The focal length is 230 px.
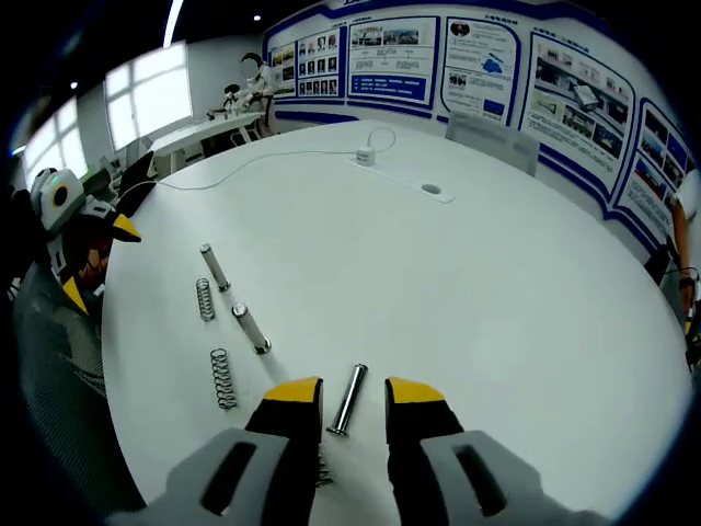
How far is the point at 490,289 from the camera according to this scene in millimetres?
238

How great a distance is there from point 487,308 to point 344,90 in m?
3.131

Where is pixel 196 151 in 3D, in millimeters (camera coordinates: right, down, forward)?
(-2955, -2225, 3141)

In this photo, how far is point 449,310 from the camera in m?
0.218

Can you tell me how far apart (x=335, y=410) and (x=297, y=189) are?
1.188 feet

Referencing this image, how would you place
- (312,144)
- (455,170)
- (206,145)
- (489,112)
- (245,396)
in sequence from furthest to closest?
(206,145) → (489,112) → (312,144) → (455,170) → (245,396)

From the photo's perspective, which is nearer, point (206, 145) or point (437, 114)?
point (437, 114)

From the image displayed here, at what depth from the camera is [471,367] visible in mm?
174

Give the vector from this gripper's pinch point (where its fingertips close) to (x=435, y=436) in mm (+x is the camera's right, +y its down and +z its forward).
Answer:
(23, -7, -67)

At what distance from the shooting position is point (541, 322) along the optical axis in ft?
0.665

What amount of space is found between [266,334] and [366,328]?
0.298 feet

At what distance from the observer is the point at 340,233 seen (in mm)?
299

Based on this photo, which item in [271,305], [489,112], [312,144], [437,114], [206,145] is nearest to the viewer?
[271,305]

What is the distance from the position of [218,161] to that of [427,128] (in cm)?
208.2

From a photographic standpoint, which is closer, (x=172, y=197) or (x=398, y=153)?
(x=172, y=197)

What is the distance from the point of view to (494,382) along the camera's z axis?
161 mm

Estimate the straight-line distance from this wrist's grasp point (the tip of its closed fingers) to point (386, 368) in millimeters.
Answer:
58

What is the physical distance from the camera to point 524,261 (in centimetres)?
27.8

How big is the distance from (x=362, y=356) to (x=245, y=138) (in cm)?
229.9

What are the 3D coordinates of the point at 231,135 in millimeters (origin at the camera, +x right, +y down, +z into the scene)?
(-1249, -1375, 1805)

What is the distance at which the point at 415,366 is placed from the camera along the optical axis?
0.177m

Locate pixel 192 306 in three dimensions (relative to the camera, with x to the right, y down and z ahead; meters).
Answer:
(-0.179, 0.039, 0.207)

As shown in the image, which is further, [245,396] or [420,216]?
[420,216]

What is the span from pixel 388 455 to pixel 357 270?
0.186 meters

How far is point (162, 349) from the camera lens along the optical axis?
0.546 feet

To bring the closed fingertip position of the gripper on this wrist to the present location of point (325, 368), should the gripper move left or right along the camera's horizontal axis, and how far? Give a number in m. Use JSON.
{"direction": "left", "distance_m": 0.027}

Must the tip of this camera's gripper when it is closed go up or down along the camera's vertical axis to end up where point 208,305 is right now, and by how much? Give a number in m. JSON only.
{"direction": "up", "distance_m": 0.027}
